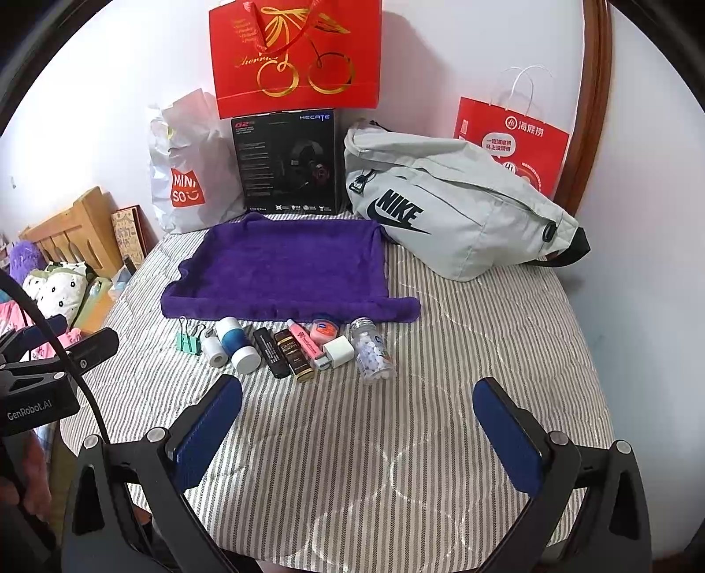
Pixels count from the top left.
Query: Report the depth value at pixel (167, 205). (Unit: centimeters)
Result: 46.0 cm
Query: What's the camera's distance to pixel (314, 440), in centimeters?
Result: 26.0 cm
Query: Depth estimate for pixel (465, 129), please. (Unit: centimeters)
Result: 39.3 cm
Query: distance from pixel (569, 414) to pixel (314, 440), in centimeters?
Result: 33.7 cm
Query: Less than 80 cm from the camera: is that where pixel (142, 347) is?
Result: yep
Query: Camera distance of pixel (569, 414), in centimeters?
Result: 26.3 cm
